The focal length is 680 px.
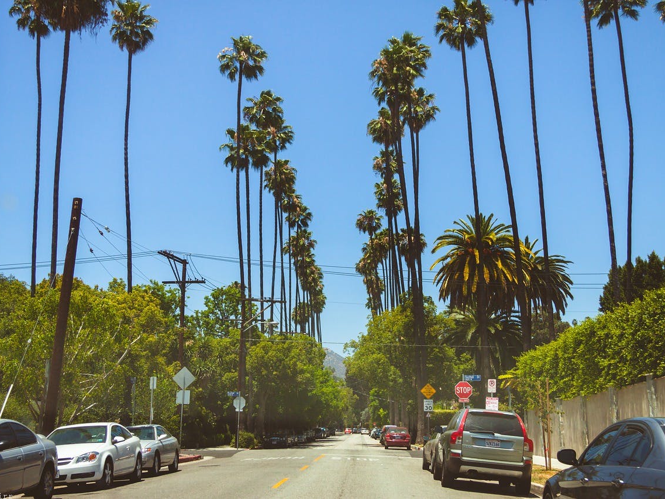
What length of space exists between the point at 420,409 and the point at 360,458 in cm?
2046

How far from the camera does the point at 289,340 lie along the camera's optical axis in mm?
58564

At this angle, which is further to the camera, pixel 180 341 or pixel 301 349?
pixel 301 349

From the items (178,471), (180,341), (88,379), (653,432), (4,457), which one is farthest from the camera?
(180,341)

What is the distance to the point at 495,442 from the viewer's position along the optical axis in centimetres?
1544

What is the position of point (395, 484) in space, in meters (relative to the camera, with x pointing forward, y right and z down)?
(16.24, 1.50, 5.57)

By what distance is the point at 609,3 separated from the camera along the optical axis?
3678 centimetres

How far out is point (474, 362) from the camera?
61.1m

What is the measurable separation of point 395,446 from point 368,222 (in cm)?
3085

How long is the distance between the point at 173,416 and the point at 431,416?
26.6m

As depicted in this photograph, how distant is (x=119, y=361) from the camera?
102 ft

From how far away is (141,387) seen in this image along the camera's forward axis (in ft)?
127

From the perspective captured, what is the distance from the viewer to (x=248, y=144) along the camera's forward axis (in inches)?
2099

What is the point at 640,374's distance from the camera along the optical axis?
17732 millimetres

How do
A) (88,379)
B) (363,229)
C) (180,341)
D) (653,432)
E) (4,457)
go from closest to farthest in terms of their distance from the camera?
(653,432) < (4,457) < (88,379) < (180,341) < (363,229)

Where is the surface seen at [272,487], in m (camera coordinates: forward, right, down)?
(14.62, -1.29, 5.08)

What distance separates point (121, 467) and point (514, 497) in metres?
9.56

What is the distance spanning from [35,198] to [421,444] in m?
30.9

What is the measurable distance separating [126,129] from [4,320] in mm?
17645

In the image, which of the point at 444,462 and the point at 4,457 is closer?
the point at 4,457

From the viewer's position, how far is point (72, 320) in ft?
94.1

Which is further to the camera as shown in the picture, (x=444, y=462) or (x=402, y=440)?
(x=402, y=440)

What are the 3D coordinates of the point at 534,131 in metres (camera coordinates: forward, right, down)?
(36.29, 10.76, -6.25)
